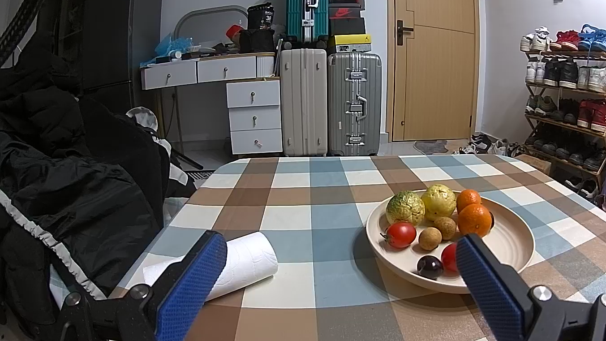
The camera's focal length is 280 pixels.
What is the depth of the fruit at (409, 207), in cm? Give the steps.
Real size ~ 4.4 cm
Edges: (386, 206), (424, 209)
Size in pixels = sqrt((424 - 386)**2 + (209 - 206)**2) = 38 px
Distance = focal length * real size / size in pixels = 280 * 4.4 / 38 = 32.4 cm
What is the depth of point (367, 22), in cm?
205.2
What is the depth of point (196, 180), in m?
1.548
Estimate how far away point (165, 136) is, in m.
1.910
